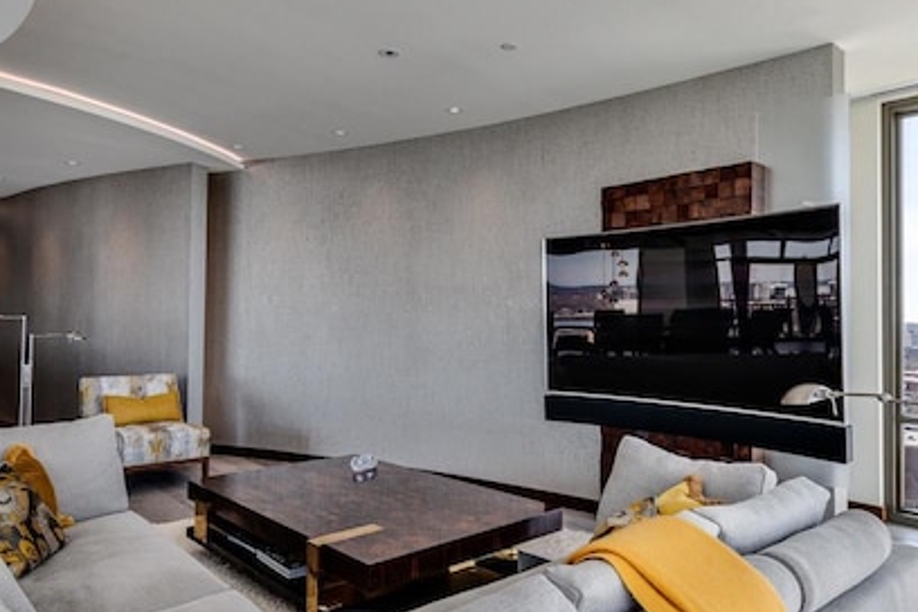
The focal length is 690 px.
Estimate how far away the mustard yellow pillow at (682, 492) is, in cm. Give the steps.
Endpoints: (653, 503), (702, 488)
Real size ≈ 16.8 cm
Apparent size = √((702 − 653)² + (503 − 488)²) = 51 px
Distance = focal length × real size / apparent size = 690 × 16.8 / 51 = 227.3 cm
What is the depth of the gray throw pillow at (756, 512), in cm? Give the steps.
Endpoints: (715, 534), (830, 497)
Real size ≈ 33.5 cm
Apparent size = √((830 − 715)² + (534 − 497)²) = 121 px
Distance = focal length × real size / apparent size = 690 × 33.5 / 121 = 191.0 cm
